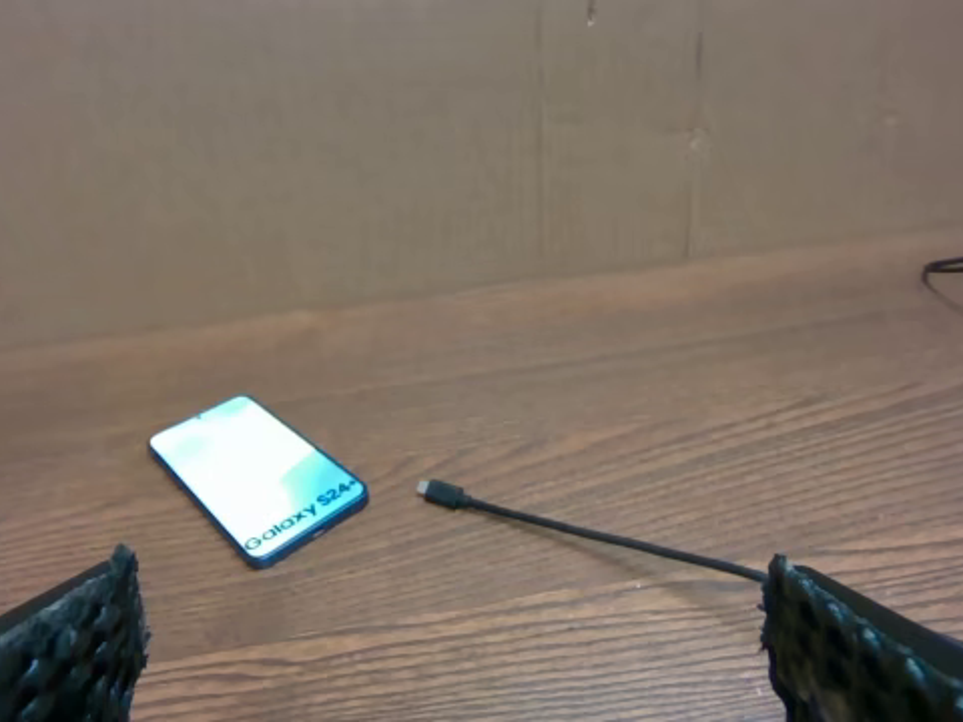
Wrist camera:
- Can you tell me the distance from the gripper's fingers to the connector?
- Roughly 276 mm.
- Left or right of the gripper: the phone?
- Left, as far as I can tell.
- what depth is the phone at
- Its depth is about 374 mm.
